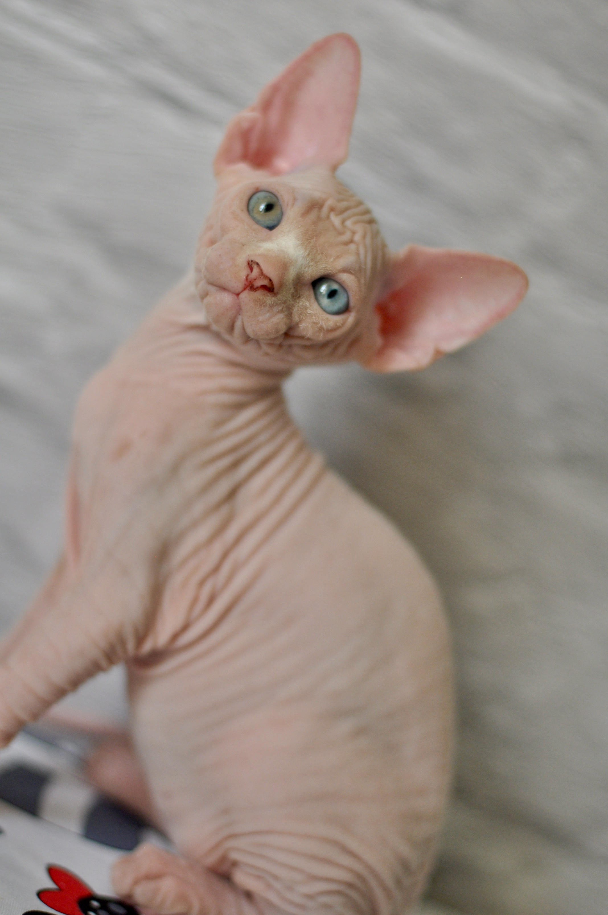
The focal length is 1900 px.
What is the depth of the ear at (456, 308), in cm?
59.8
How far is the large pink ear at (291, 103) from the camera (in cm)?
60.2
